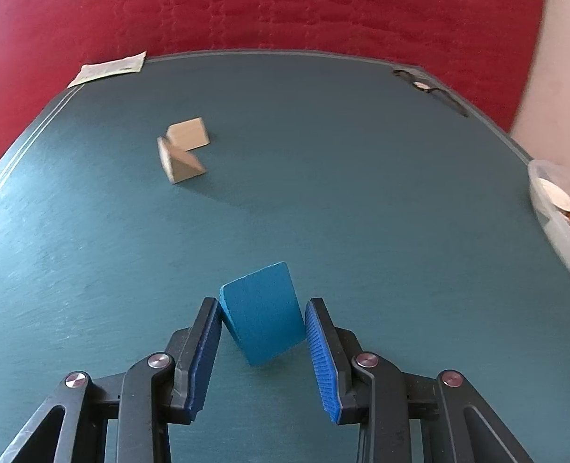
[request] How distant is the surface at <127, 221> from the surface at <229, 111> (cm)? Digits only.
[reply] 18.3
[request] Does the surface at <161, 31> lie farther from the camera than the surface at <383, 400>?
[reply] Yes.
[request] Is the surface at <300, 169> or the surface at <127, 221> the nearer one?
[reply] surface at <127, 221>
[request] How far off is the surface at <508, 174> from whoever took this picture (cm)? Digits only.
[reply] 29.0
